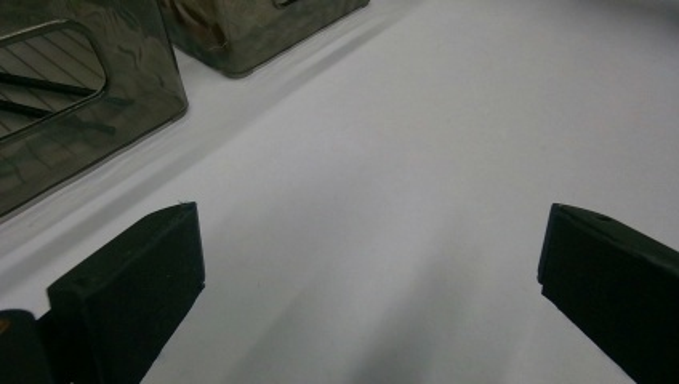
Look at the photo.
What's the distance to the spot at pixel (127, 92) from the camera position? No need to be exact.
16 cm

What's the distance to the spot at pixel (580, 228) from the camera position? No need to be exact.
7 cm

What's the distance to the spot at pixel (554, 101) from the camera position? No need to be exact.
23 cm

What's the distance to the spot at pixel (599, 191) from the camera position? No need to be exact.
18 cm

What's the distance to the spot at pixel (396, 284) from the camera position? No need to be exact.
14 cm

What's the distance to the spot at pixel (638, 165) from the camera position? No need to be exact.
20 cm

